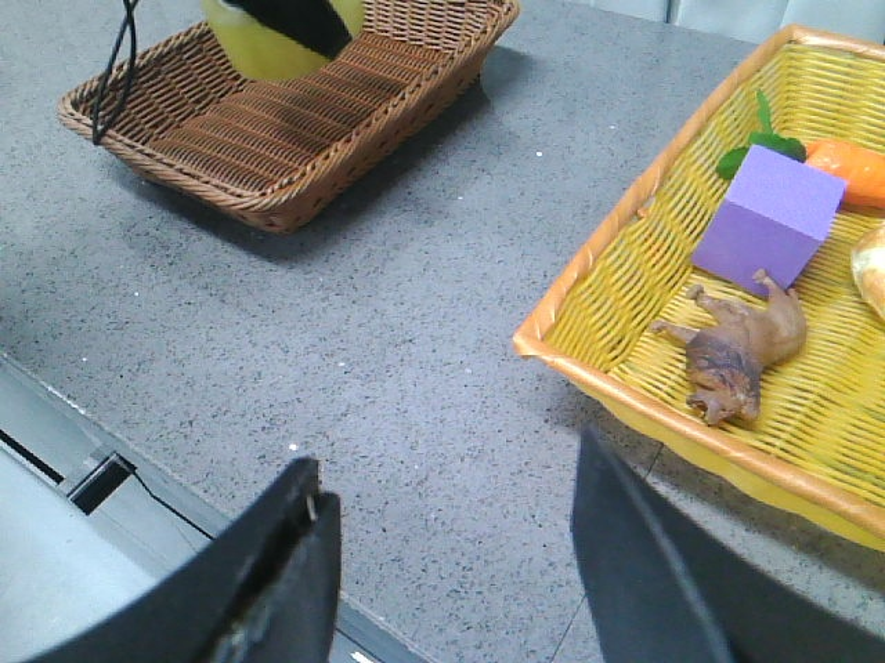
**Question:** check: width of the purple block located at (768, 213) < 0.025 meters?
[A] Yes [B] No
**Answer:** [B]

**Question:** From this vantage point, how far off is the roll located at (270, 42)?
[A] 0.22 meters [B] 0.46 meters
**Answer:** [B]

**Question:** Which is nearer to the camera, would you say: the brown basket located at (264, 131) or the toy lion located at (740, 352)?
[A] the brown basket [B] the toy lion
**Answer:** [B]

